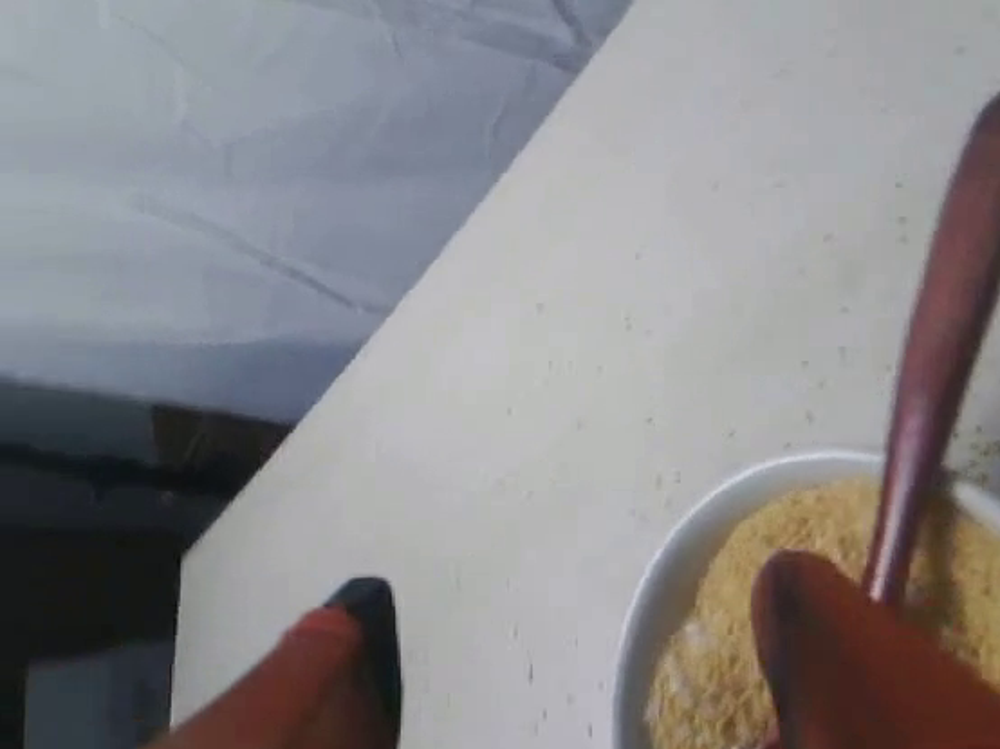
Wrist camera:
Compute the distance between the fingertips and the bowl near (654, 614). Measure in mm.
Approximately 95 millimetres
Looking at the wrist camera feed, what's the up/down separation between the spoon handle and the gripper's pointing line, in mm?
35 millimetres up
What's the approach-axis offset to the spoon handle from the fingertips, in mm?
Approximately 45 millimetres
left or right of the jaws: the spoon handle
Right
